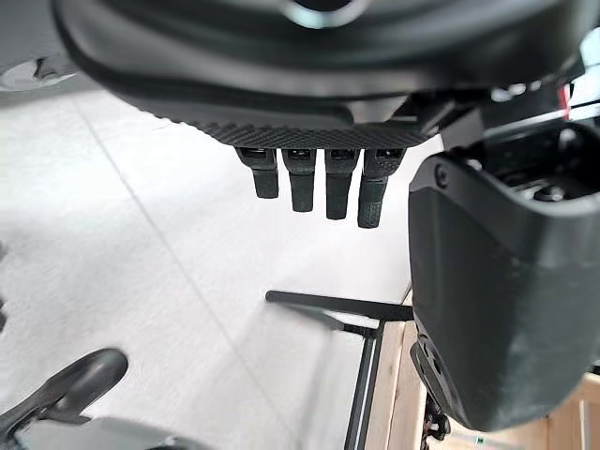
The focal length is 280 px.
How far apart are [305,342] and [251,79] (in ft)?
2.594

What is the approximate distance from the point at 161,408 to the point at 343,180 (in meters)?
0.565

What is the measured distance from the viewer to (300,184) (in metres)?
0.174

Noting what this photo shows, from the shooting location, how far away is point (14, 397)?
37.1cm

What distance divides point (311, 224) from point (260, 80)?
30.66 inches

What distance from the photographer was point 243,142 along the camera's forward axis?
91 millimetres

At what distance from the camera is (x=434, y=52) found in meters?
0.044

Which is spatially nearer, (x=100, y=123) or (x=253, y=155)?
(x=253, y=155)

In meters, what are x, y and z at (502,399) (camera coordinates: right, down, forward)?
(0.045, 0.040, 0.068)

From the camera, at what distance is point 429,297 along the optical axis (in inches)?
3.12

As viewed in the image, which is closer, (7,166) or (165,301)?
(7,166)

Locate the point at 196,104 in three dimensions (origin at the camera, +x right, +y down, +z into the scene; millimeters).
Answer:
(-23, -25, 56)

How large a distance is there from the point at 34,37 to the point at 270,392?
2.324 ft

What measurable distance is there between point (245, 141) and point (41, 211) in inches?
19.79

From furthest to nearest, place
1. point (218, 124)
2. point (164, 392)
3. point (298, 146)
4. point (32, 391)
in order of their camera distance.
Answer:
point (164, 392) → point (32, 391) → point (298, 146) → point (218, 124)

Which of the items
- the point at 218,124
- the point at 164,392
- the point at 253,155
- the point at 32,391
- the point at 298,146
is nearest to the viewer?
the point at 218,124

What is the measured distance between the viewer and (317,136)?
0.273ft

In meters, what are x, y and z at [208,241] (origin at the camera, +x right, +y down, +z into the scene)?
(-0.220, 0.013, 0.591)

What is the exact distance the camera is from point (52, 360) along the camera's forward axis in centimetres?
41.3

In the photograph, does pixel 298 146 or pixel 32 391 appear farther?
pixel 32 391

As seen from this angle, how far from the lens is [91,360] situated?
439mm

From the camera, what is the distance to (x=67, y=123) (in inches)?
17.49

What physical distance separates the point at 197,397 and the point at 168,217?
353 millimetres
